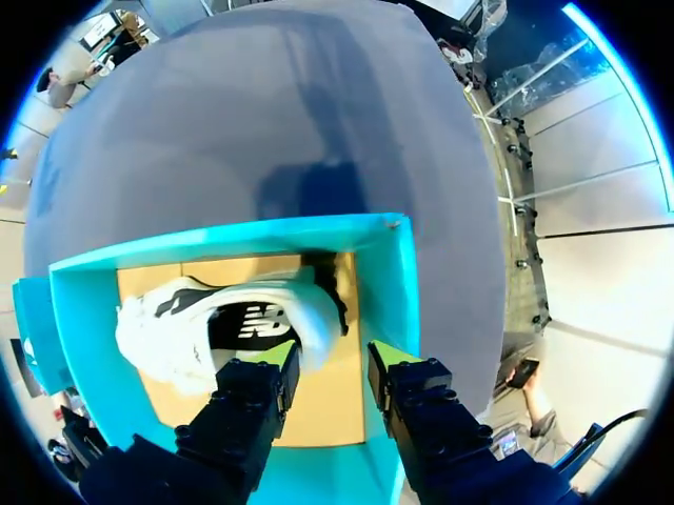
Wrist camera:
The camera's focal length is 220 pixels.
1. is the spot at pixel [354, 351] nearer to camera compared to the box at [384, 285]
no
2. is the spot at pixel [266, 406] nearer to camera compared to the spot at pixel [190, 192]
yes
3. is the spot at pixel [299, 388] nearer to camera compared to the spot at pixel [502, 366]
yes
4. Tell me how far into the scene the spot at pixel [483, 407] sits, measured from the camera. (in mm)
270 mm
5. Estimate how far from the lens the spot at pixel [340, 408] is. (in mm)
245 mm
6. How far apart are the box at [384, 285] and the spot at pixel [502, 366] in real space, point to point? (in mm)
847 mm
7. How far is the spot at pixel [354, 351] away from the spot at pixel [190, 192]? (in mm)
288 mm
